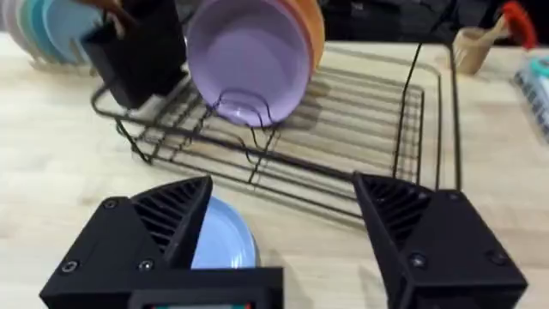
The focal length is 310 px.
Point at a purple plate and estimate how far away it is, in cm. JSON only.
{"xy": [249, 58], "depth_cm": 43.6}
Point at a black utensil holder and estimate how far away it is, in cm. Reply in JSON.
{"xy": [138, 60], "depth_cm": 42.2}
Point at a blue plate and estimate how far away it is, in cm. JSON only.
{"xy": [226, 245], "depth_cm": 34.0}
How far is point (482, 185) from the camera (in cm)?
40.4
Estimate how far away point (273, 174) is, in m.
0.412
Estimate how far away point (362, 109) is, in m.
0.501
